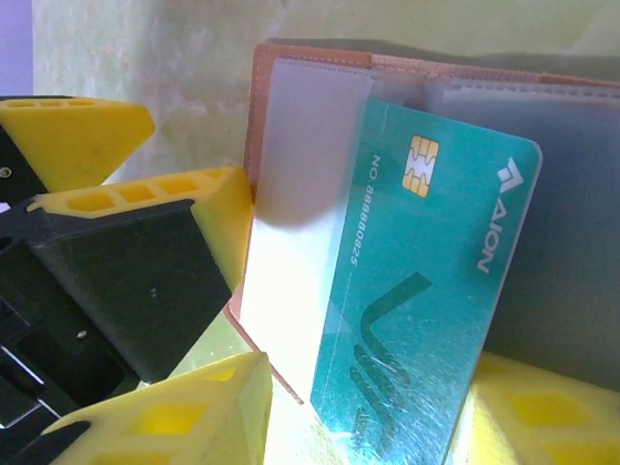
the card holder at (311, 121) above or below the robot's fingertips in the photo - Above.
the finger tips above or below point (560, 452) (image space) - Above.
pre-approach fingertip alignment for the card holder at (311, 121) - 0.013m left, 0.039m up.
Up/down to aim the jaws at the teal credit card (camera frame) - Up.
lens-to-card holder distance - 0.129m.
